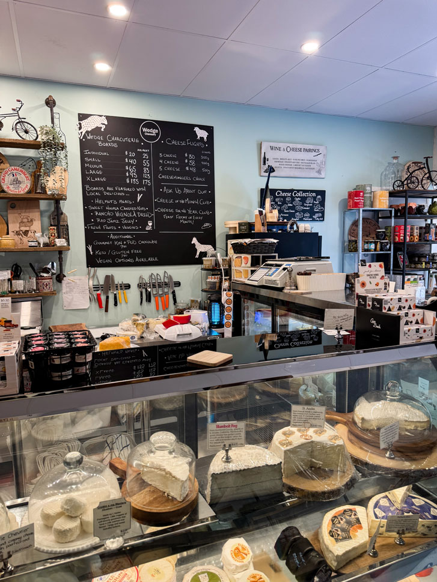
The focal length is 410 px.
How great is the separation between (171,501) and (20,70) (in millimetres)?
4051

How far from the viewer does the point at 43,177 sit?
3.80 m

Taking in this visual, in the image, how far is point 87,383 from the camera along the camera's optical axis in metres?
1.27

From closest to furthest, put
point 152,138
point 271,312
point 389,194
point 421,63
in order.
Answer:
1. point 271,312
2. point 421,63
3. point 152,138
4. point 389,194

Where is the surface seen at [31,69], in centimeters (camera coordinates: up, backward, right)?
(202, -373, -171)

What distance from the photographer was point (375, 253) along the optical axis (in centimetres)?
559

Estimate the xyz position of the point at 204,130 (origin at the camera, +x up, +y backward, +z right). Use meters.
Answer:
(1.84, -4.68, -0.16)

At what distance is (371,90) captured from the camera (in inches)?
174

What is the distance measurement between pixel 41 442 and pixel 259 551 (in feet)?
2.48

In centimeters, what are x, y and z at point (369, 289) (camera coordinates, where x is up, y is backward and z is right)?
(1, -206, 76)

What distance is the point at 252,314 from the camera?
3639mm

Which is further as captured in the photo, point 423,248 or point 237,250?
point 423,248

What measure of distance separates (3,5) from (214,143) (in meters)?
2.46

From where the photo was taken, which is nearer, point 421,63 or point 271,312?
point 271,312

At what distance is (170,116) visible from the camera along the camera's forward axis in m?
4.52

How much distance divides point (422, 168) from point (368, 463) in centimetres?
542

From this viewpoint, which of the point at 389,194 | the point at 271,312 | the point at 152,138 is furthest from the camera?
the point at 389,194

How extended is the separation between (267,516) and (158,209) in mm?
3752

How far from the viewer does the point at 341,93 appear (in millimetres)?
4520

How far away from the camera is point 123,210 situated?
438 cm

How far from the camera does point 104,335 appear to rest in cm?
279

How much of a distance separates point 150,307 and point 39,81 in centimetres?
250

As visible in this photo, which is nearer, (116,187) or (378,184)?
(116,187)
